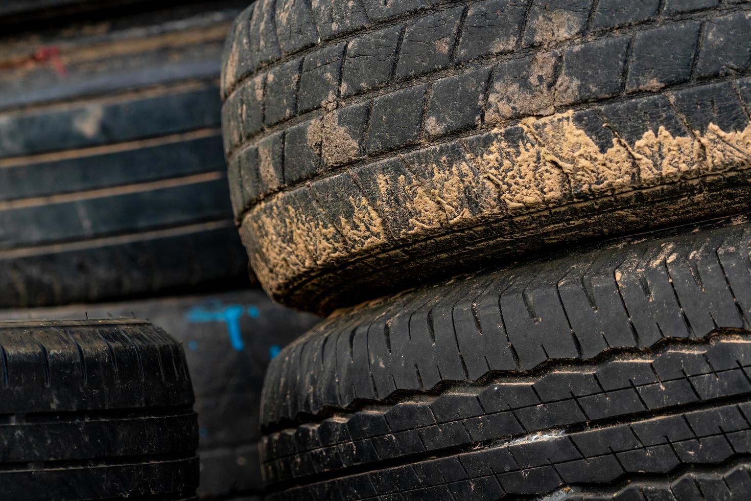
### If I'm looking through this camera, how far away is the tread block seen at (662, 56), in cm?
approximately 57.3 cm

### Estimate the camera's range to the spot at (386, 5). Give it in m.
approximately 0.624 m

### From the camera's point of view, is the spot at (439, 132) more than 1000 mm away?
no

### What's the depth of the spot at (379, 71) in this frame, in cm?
approximately 62.0 cm

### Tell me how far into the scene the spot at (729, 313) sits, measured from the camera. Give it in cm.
approximately 55.6 cm

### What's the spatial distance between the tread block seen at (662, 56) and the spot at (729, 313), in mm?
approximately 123 mm

